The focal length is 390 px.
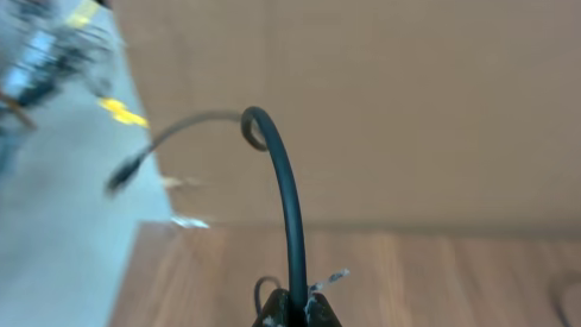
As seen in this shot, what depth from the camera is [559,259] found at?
63.7 cm

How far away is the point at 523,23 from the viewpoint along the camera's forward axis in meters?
0.378

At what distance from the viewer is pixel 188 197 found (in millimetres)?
595

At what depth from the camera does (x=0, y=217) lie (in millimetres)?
1544

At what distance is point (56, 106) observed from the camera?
6.487 feet

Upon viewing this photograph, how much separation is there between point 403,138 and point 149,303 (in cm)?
42.6

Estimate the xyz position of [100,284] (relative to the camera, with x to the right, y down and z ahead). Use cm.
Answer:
(-67.8, 43.3, 138.0)

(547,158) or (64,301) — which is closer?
(547,158)

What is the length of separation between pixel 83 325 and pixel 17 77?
132.9cm

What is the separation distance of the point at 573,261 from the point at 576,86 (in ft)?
1.188

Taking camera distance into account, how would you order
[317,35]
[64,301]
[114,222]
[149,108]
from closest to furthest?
[317,35] < [149,108] < [64,301] < [114,222]

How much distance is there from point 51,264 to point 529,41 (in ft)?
5.243

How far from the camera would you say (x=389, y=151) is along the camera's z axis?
20.34 inches

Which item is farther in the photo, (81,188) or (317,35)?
(81,188)

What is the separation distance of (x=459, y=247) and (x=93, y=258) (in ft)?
4.322

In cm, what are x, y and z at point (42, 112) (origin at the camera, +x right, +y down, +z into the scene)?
(-122.4, -25.1, 194.5)

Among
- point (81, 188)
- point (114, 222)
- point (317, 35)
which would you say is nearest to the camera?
point (317, 35)

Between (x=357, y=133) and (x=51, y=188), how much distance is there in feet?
5.242

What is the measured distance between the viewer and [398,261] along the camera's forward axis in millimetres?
621

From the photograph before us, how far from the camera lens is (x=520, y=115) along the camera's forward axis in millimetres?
470

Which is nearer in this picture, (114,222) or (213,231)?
(213,231)

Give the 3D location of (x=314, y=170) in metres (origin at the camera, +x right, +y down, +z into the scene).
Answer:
(0.034, 0.010, 0.545)

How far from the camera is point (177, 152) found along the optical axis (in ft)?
1.692
